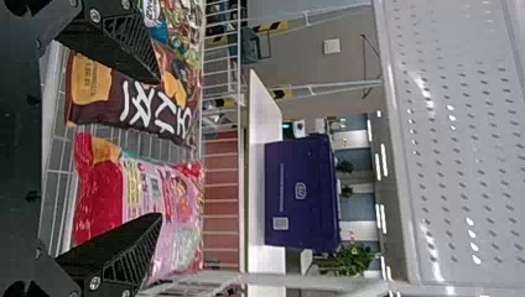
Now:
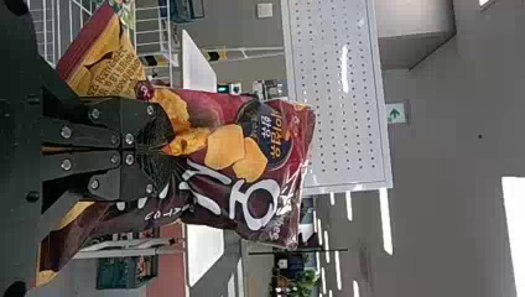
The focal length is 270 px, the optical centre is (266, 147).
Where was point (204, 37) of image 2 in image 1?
[270, 77]
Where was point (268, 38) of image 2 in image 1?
[335, 74]
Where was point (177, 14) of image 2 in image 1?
[245, 56]
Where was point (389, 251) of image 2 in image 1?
out of view
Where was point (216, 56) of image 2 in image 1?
[281, 94]
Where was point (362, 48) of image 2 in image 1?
[506, 77]
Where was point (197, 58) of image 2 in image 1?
[264, 98]
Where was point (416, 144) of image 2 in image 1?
out of view
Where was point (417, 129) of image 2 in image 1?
out of view
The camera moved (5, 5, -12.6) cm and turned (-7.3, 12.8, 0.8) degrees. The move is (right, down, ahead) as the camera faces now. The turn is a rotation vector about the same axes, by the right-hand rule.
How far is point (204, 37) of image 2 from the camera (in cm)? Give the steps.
Match in image 1: (270, 77)
Lens distortion: small
With the camera's turn undone = (270, 77) rotated by (7.3, -12.8, -0.8) degrees = (206, 37)
Parallax in x = 206 - 204 = 2 px, too small to triangulate
Estimated depth ≈ 235.1 cm
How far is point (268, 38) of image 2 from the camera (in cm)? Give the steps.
Match in image 1: (335, 74)
Lens distortion: small
With the camera's turn undone = (335, 74) rotated by (7.3, -12.8, -0.8) degrees = (273, 38)
Parallax in x = 273 - 268 = 5 px, too small to triangulate
Estimated depth ≈ 229.0 cm
